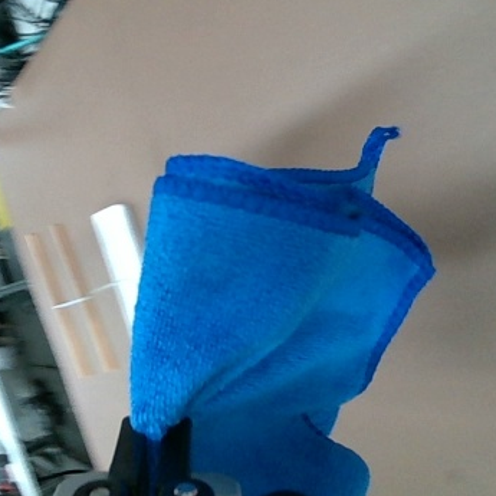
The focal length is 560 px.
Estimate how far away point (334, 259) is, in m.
0.15
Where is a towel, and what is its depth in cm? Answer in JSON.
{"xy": [283, 278], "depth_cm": 15.5}
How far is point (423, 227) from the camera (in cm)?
47.1
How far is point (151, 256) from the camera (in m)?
0.16
